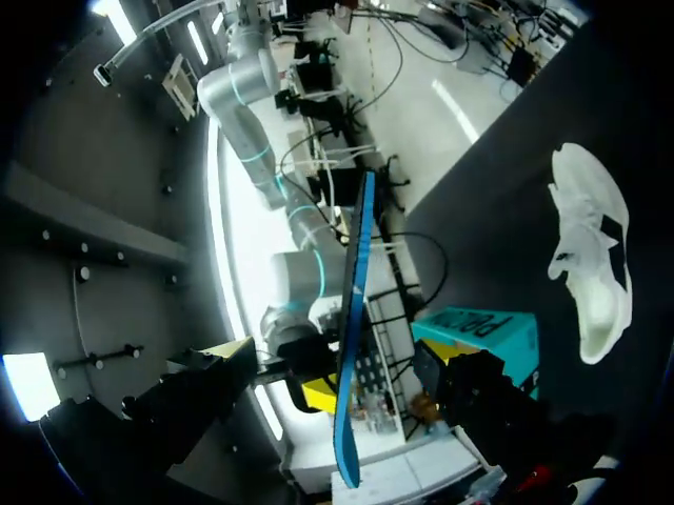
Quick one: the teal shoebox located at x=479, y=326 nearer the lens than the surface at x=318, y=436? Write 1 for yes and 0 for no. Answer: 1
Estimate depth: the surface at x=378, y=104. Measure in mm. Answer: ~2164mm
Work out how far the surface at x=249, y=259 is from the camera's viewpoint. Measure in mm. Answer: ~3175mm
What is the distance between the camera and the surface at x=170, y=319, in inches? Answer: ~88.3in
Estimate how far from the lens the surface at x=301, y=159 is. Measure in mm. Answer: ~3459mm
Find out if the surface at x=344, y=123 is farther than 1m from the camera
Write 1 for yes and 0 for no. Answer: 1
